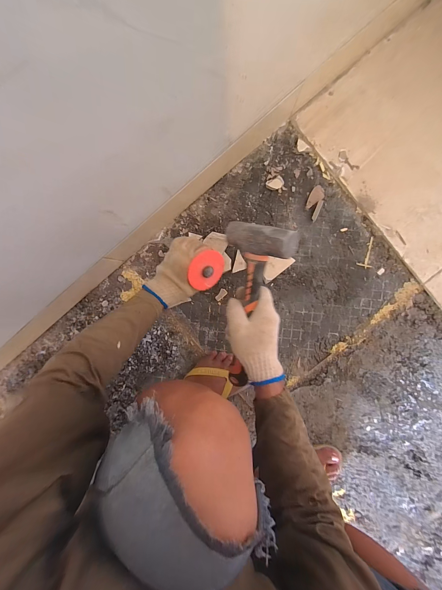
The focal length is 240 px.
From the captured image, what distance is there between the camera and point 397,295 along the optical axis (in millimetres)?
575

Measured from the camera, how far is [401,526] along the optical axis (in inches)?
24.06

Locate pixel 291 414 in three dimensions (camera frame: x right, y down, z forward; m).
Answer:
(0.104, 0.176, 0.349)

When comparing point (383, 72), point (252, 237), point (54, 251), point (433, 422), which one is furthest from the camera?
point (433, 422)

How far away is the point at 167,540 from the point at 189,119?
41.5cm

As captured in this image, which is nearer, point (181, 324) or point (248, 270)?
point (248, 270)

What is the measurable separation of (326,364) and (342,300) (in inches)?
6.35

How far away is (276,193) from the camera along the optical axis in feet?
1.85

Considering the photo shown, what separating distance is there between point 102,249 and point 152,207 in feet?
0.40

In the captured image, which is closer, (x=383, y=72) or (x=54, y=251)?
(x=54, y=251)

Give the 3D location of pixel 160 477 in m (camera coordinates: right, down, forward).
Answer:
(-0.040, 0.122, 0.159)

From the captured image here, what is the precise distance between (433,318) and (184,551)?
70.6 centimetres

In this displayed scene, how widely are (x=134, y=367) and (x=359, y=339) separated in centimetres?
56.3

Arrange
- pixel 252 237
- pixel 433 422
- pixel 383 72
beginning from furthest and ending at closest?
pixel 433 422 > pixel 383 72 > pixel 252 237

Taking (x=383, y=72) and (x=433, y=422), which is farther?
(x=433, y=422)

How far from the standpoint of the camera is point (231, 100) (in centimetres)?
34.3

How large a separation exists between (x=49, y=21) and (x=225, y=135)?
0.31 meters

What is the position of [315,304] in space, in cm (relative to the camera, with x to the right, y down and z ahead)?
(23.0, 2.4, 57.9)

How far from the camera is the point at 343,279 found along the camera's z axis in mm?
576

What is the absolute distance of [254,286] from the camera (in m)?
0.36

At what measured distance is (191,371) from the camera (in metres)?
0.58

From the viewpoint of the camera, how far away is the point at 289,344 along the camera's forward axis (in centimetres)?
58.5

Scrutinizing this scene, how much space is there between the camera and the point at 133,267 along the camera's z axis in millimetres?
581
